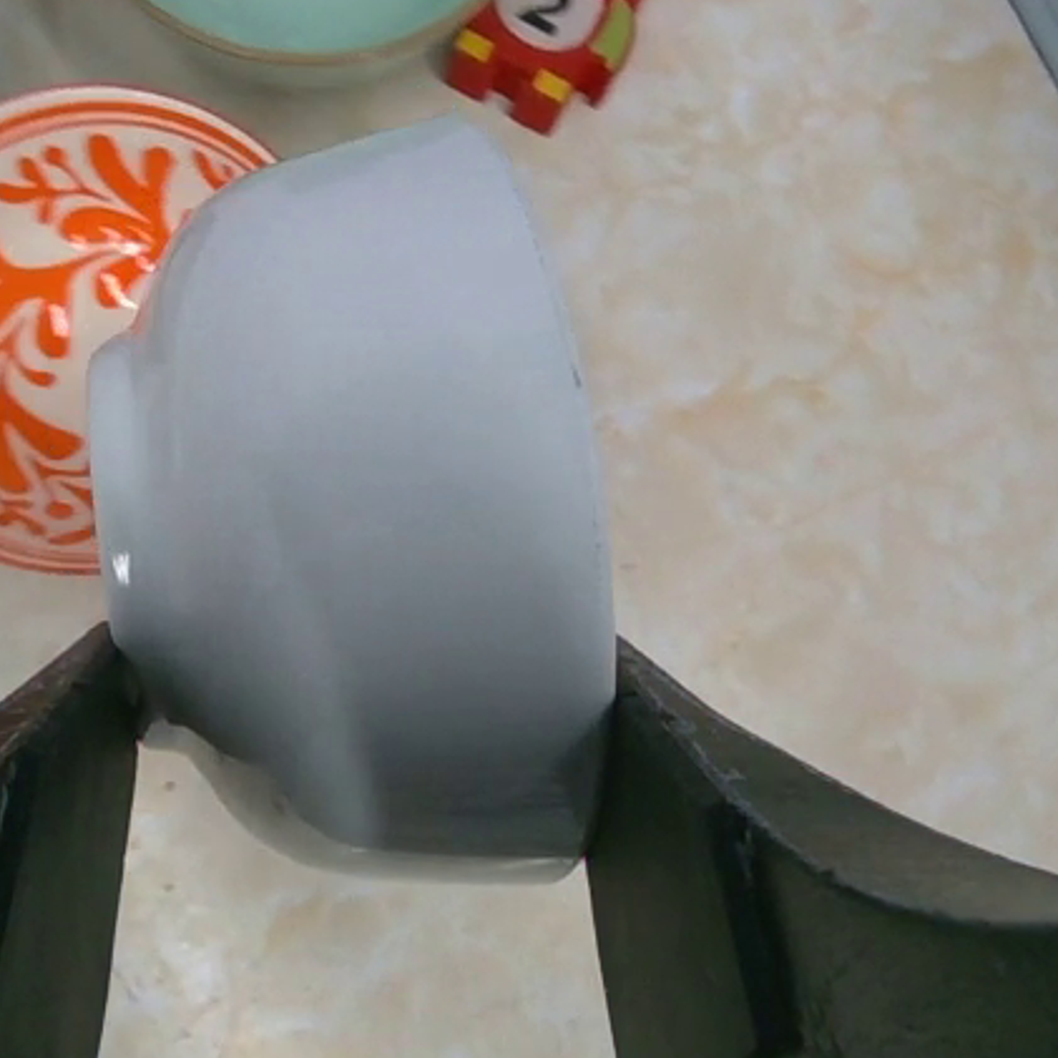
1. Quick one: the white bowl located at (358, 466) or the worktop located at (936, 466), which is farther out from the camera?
the worktop
